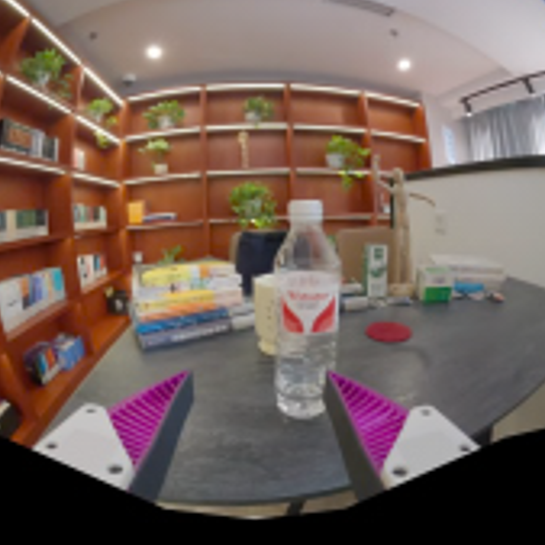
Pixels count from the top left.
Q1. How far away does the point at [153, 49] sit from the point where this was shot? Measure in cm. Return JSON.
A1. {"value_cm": 159}

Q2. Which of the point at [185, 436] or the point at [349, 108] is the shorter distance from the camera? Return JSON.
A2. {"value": "point at [185, 436]"}

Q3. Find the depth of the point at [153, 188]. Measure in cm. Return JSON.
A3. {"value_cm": 252}

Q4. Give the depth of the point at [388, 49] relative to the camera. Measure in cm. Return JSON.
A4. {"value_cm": 169}

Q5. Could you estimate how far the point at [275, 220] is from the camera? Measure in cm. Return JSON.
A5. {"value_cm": 252}

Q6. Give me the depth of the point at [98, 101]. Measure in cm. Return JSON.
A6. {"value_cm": 166}

